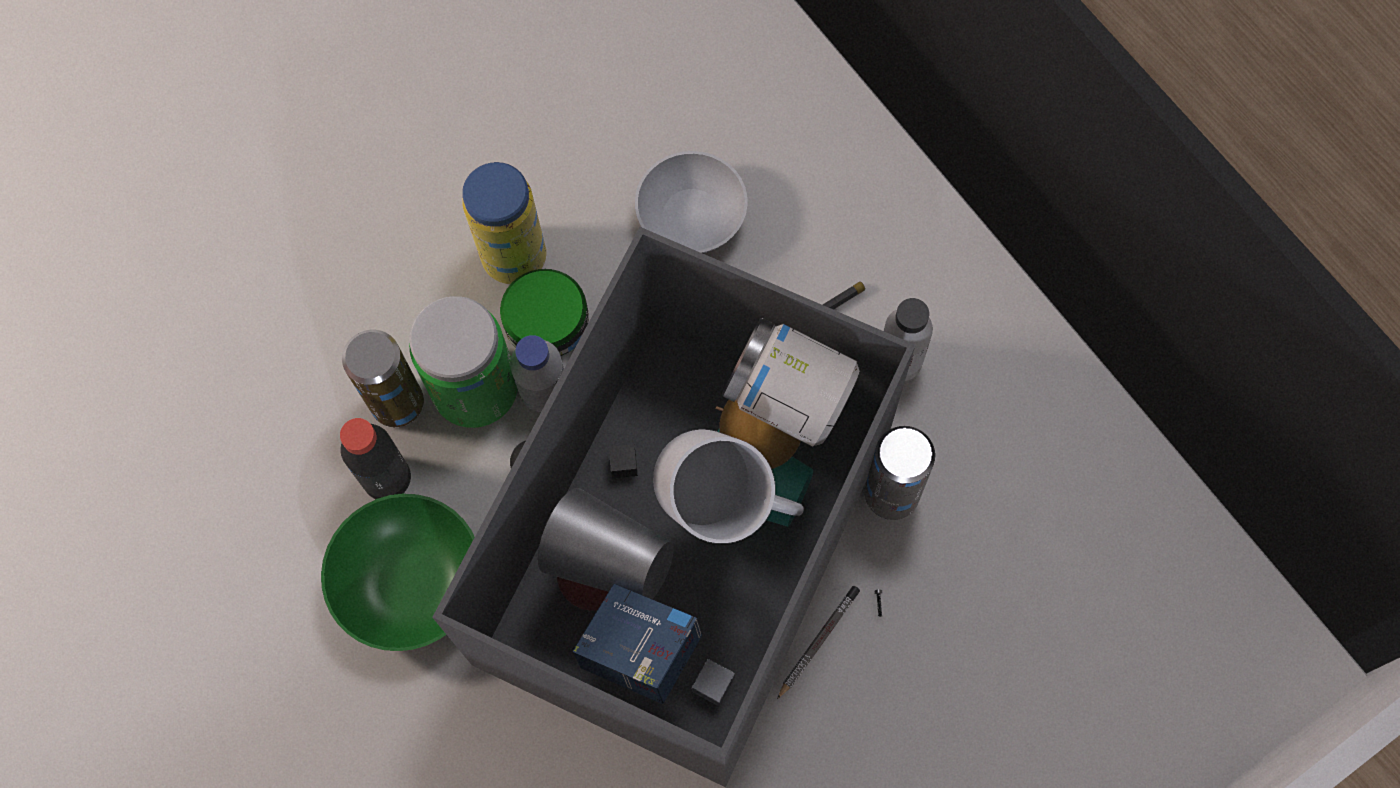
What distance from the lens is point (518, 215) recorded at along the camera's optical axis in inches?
61.34

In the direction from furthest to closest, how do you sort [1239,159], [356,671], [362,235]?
[1239,159] → [362,235] → [356,671]

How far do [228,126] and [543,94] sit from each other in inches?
12.94

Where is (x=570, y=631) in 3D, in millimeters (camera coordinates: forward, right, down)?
(1570, -121, 221)

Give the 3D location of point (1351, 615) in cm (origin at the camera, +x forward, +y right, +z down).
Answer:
(174.6, 67.5, 22.9)

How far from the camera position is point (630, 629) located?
56.01 inches

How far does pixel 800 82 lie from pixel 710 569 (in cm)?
52.8

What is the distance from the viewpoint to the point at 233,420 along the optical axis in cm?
164.6

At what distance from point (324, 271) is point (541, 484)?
0.370 meters

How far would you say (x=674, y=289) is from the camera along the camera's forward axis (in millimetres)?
1551

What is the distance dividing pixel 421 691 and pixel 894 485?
475 millimetres

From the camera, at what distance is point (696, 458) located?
147.7 centimetres

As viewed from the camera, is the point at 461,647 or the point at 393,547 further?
the point at 393,547

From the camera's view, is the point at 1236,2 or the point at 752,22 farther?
the point at 1236,2

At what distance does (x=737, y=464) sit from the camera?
148.2 centimetres

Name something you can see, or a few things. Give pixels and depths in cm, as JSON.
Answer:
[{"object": "can", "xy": [899, 472], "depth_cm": 147.9}]

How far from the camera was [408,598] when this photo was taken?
1.581 metres

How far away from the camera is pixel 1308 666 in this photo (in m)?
1.551
